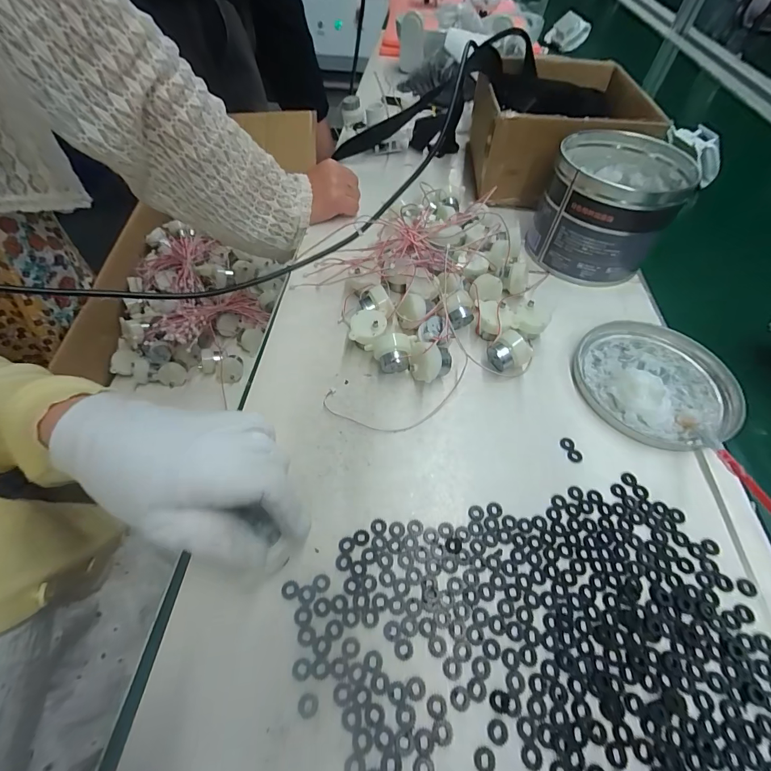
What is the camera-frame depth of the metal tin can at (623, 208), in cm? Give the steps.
Edge pixels: (641, 134), (583, 285)
Real size across the view ≈ 17.4 cm
Apparent size = sqrt((641 - 583)^2 + (285 - 134)^2) = 162 px
Focal length ≈ 370 px
Distance = focal length * real size / apparent size = 370 * 17.4 / 162 = 39.7 cm
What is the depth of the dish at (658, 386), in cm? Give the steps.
Edge pixels: (576, 346), (741, 429)
Real size across the view ≈ 16.2 cm
Apparent size = sqrt((741 - 576)^2 + (429 - 346)^2) = 185 px
Distance = focal length * real size / apparent size = 370 * 16.2 / 185 = 32.4 cm
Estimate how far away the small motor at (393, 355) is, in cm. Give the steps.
Edge pixels: (372, 350), (412, 350)
Real size across the view ≈ 3.4 cm
Apparent size = 412 - 372 = 40 px
Distance = focal length * real size / apparent size = 370 * 3.4 / 40 = 31.4 cm
